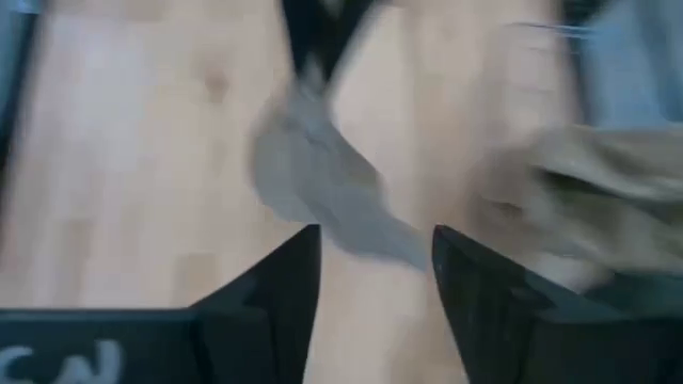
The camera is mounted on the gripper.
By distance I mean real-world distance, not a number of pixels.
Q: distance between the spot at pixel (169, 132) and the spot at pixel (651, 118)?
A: 64.2 cm
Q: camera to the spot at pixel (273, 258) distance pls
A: 8.2 cm
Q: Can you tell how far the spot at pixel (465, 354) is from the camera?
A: 8.3 cm
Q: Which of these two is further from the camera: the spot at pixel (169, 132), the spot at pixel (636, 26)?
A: the spot at pixel (636, 26)
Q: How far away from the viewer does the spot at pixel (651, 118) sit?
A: 47.4 cm
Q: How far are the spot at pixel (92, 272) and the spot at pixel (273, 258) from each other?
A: 39.5 cm
